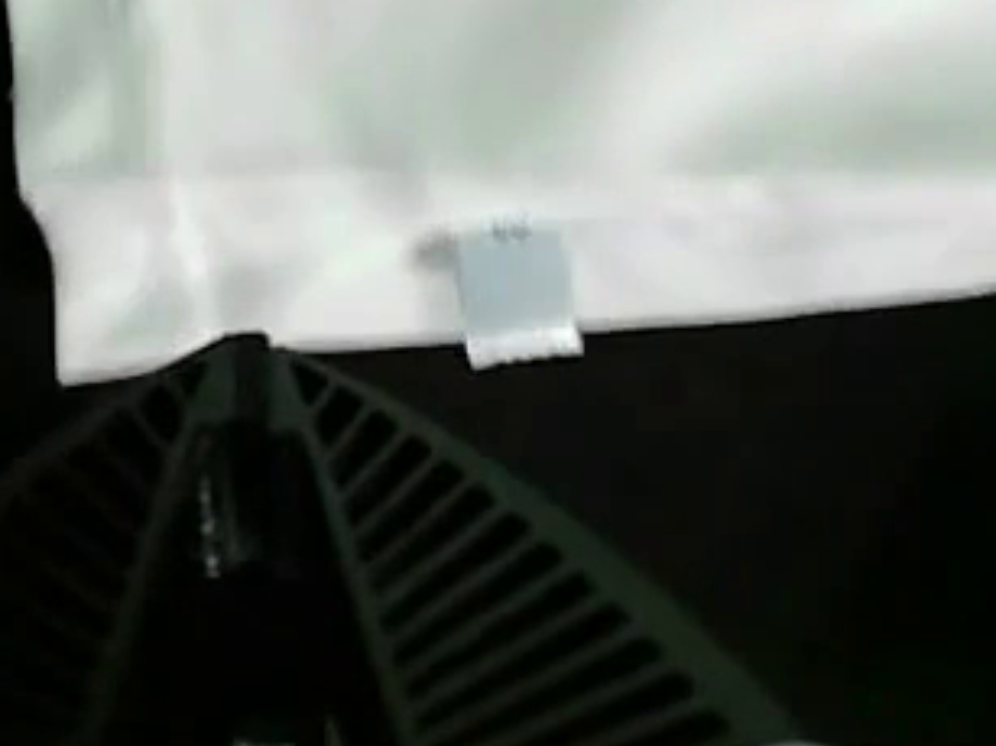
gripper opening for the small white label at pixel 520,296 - 1.3 centimeters
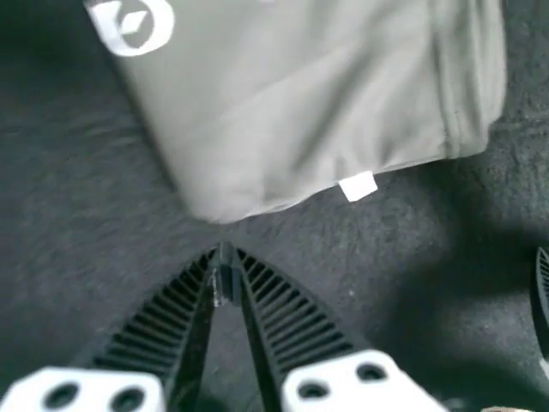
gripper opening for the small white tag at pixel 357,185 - 1.9 centimeters
